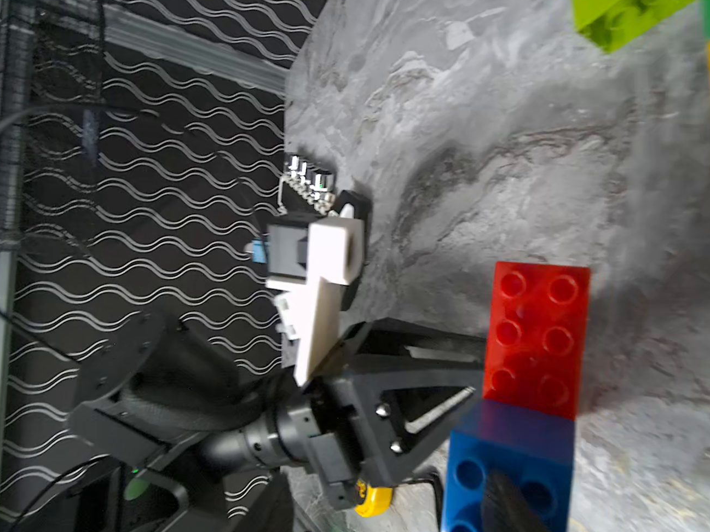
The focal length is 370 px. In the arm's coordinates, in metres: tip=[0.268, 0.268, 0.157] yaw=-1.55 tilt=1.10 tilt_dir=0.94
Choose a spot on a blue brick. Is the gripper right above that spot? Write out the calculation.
Blue brick: at (517, 441)
Spot straight below the gripper: (657, 425)
Gap right in the picture ≈ 0.017 m (as if seen from straight overhead; perspective puts the point's pixel left of the landing spot)
Gap up in the picture ≈ 0.014 m (as if seen from straight overhead; perspective puts the point's pixel below the landing spot)
Picture right, in the arm's axes = (cos(yaw), sin(yaw)) = (cos(-1.55), sin(-1.55)) = (0.021, -1.000)
Picture up, in the arm's axes = (-sin(yaw), cos(yaw)) = (1.000, 0.021)
Move = gap right × picture right + gap up × picture up = 0.017 × (0.021, -1.000) + 0.014 × (1.000, 0.021) = (0.014, -0.017) m
Target = tip + move = (0.268, 0.268) + (0.014, -0.017) = (0.282, 0.251) m
Distance to move = √(0.014² + (-0.017)²) = 0.022 m
Lined up (within 0.02 m)? 0.022 ≥ 0.02, so no
